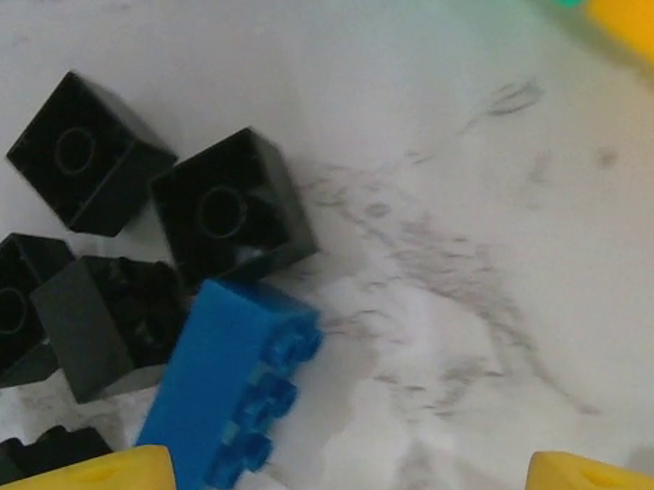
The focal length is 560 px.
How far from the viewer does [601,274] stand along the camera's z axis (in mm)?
129

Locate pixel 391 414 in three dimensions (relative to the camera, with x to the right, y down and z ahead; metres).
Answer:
(0.017, 0.044, 0.142)

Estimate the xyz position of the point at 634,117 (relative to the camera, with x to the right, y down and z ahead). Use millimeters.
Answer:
(74, -30, 130)

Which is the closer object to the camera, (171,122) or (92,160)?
(92,160)

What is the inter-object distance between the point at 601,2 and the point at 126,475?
117 mm

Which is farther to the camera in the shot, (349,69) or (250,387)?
(349,69)

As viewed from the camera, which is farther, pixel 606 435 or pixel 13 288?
pixel 13 288

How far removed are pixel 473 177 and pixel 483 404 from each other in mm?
57

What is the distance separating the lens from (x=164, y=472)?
0.293ft

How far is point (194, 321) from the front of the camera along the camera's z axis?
0.416 ft

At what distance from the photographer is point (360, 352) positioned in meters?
0.146

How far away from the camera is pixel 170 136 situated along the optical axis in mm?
171

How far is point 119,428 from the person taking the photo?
0.166 metres

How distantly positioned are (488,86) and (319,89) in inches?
1.80

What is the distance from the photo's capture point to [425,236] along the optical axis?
14.3 cm

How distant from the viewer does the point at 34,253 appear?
156 mm

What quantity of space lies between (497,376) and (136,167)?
0.358 ft
